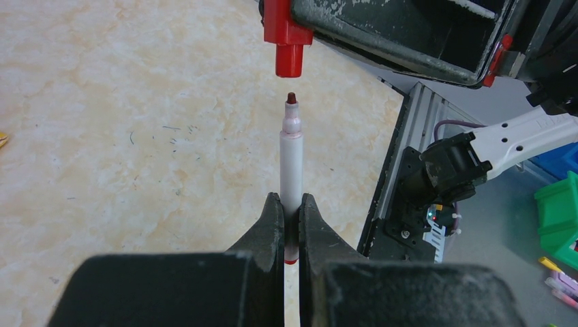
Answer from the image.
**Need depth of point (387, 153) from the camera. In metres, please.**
0.564 metres

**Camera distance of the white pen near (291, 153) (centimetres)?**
11.5 centimetres

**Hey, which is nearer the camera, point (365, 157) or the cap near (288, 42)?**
the cap near (288, 42)

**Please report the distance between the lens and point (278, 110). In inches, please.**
20.3 inches

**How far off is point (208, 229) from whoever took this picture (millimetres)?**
386 millimetres

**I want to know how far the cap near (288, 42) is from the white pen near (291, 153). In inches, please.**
1.6 inches

